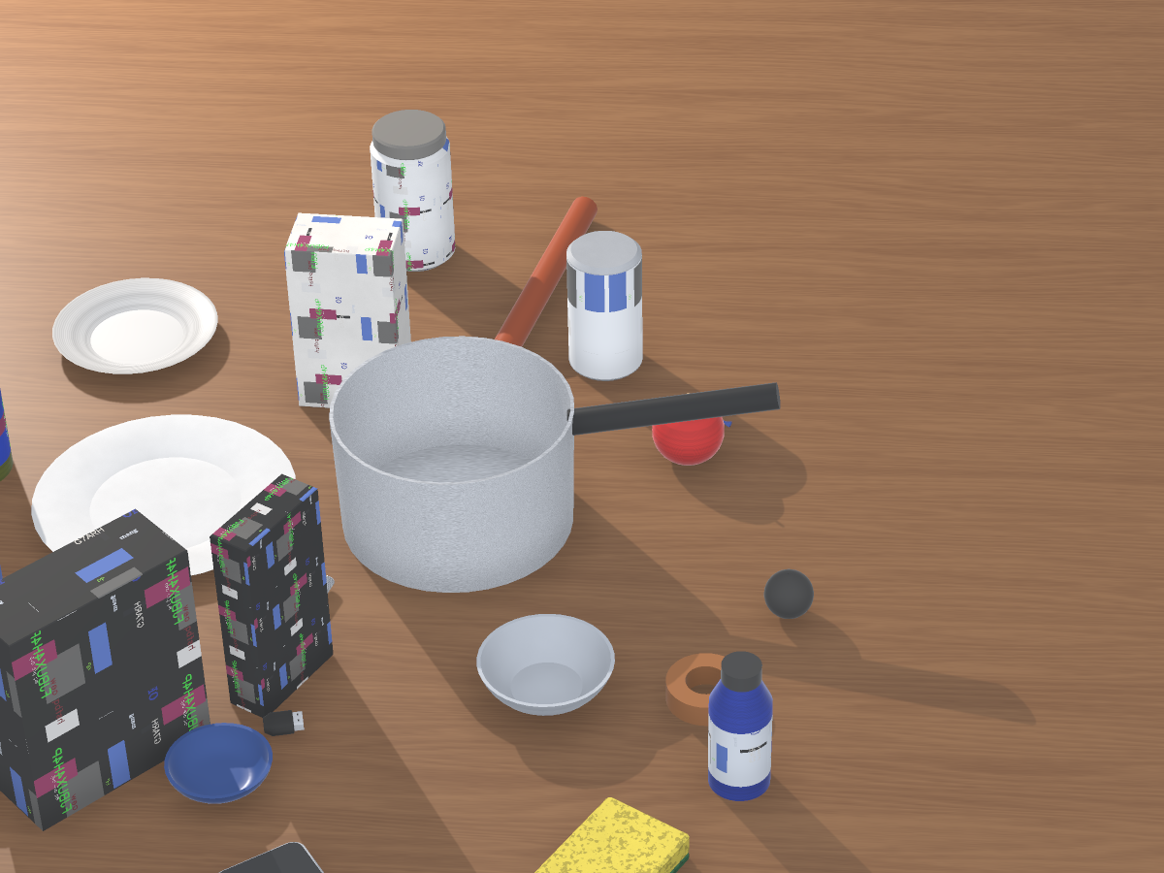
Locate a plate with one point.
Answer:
(157, 480)

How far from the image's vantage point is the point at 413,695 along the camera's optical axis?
7.418 feet

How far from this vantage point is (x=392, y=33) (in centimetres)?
307.4

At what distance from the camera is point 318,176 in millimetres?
2855

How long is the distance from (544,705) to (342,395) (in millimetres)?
349

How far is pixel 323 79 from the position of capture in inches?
118.19

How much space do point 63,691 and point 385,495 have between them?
0.335 meters

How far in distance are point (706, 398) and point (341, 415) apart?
0.306 metres

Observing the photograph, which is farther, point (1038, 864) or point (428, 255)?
point (428, 255)

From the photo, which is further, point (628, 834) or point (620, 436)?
point (620, 436)

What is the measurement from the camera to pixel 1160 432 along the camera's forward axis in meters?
2.507

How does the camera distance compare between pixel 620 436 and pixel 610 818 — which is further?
pixel 620 436

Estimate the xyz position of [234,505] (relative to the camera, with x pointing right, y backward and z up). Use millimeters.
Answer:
(-293, -2444, -58)

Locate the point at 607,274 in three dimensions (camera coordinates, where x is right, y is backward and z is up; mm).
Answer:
(22, -2504, 140)

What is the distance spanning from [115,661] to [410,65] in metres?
1.069

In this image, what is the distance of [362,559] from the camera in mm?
2383

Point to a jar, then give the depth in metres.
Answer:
(415,183), 2.654 metres

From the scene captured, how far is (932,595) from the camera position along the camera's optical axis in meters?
2.343

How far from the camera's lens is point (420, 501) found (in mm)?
2297
